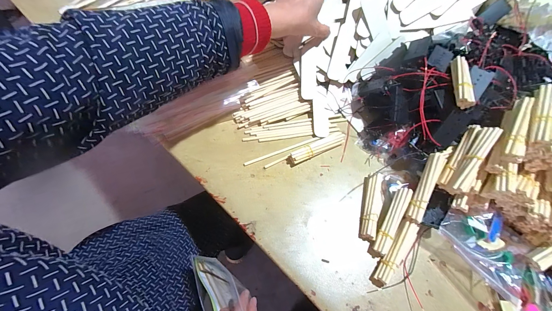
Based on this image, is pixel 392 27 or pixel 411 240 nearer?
pixel 411 240

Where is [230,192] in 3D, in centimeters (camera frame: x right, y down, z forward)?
(-7.3, 5.9, 36.6)

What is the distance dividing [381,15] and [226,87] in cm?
31.9

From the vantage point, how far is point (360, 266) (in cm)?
32.3

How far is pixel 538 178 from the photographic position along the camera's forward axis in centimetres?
30.7

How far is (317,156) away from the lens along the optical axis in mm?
403

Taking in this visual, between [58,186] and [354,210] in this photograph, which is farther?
[58,186]

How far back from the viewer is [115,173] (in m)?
1.131

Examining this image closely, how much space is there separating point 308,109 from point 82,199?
1.160 metres

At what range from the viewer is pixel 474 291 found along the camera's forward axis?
1.028ft

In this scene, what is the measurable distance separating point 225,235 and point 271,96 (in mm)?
338

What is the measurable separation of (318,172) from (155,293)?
0.345m

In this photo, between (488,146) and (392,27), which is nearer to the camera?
(488,146)

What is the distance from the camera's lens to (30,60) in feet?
0.601

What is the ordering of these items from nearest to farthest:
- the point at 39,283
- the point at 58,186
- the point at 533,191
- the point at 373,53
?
the point at 39,283 < the point at 533,191 < the point at 373,53 < the point at 58,186

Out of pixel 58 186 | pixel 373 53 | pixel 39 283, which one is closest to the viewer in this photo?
pixel 39 283

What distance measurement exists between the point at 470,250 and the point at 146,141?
4.260ft

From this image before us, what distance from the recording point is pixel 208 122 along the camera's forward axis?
412 millimetres

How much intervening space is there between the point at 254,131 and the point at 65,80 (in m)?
0.264

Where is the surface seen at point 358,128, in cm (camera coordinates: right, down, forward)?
(15.6, -5.2, 43.7)

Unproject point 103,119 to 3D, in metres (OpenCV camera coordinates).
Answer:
(-0.173, -0.036, 0.231)

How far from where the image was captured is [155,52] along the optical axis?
246 mm

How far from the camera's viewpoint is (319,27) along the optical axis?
0.400 metres
